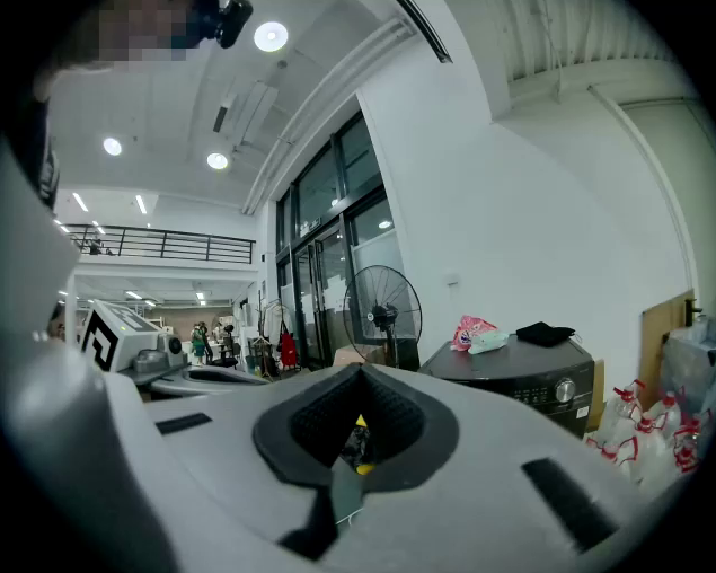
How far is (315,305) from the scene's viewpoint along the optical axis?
2845mm

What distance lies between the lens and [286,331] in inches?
117.68

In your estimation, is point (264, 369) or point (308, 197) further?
point (308, 197)

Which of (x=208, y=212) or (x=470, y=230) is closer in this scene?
(x=470, y=230)

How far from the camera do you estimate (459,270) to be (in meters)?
1.169

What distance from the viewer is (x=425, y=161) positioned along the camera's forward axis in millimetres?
1302

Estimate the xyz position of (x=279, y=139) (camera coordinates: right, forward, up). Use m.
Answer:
(-1.796, 2.884, 3.308)

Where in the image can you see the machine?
(528, 376)

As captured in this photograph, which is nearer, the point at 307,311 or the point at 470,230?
the point at 470,230

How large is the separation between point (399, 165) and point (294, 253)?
276.6 centimetres

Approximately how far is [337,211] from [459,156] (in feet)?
6.144

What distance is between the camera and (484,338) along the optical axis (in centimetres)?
60.2

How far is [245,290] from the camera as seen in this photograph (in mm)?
5073

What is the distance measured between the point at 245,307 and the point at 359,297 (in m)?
3.697

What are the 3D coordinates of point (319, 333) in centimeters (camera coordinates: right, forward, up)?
(-63.0, 271.5, -77.2)

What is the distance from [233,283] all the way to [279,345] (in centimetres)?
315.1

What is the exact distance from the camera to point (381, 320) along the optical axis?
50.78 inches

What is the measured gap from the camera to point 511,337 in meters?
0.654
